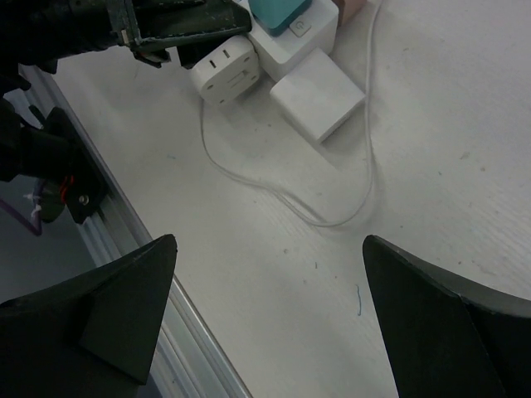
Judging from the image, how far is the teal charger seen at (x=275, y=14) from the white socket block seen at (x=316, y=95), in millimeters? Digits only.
61
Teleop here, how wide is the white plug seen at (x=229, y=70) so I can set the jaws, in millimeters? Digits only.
52
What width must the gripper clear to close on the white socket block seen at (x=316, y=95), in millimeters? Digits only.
53
